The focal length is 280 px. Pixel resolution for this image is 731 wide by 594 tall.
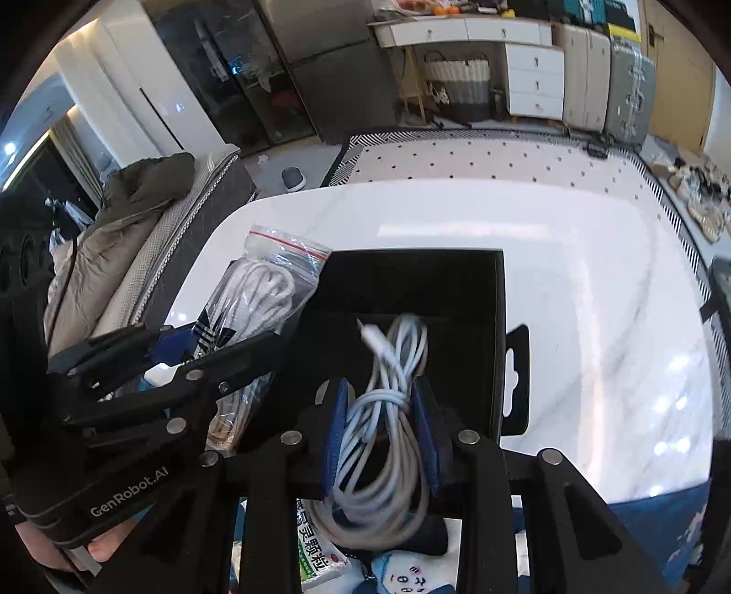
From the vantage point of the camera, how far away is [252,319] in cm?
12.3

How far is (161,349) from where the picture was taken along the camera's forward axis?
102mm

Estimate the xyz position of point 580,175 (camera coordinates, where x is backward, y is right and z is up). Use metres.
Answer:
(-0.918, 0.923, 0.645)

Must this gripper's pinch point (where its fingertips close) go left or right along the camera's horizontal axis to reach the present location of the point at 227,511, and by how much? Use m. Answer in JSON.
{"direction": "left", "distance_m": 0.039}

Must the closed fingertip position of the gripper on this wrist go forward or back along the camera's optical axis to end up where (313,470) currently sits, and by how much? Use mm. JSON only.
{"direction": "back", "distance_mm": 66}

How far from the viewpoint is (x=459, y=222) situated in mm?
187

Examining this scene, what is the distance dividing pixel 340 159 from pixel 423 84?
0.742 metres

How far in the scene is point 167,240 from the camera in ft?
2.071

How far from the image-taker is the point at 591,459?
94mm

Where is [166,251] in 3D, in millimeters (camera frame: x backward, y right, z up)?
(-632, -619, 188)

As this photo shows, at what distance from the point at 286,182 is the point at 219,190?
582 millimetres

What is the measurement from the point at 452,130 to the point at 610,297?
1584 mm

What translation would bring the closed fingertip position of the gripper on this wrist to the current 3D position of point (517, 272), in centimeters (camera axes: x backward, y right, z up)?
(-2.7, 8.4, 6.4)

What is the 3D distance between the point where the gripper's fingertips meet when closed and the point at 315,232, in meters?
0.149

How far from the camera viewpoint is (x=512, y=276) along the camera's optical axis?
15.5 cm

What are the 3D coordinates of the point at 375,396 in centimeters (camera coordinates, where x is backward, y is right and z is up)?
(-10.2, -0.1, -3.0)

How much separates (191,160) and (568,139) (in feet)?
5.998

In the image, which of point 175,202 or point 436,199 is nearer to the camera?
point 436,199

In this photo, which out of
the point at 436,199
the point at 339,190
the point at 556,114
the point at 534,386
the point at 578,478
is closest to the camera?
the point at 578,478

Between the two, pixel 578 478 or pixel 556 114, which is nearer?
pixel 578 478

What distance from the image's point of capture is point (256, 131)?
1548mm

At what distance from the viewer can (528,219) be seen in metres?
0.174

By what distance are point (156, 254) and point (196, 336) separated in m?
0.761

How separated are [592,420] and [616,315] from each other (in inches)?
2.62

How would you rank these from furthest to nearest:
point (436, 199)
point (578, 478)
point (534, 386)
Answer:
point (436, 199), point (534, 386), point (578, 478)

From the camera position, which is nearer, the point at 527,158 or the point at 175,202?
the point at 175,202

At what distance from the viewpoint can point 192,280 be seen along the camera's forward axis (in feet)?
0.806
